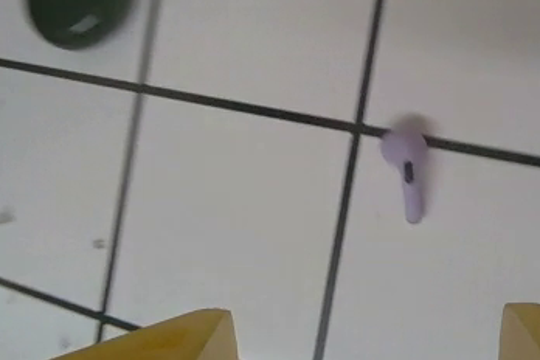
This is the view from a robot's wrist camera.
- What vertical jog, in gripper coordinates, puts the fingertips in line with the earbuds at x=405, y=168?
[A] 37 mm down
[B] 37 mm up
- [A] 37 mm down
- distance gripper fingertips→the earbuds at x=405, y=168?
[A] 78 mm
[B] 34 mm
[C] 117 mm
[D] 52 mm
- [C] 117 mm
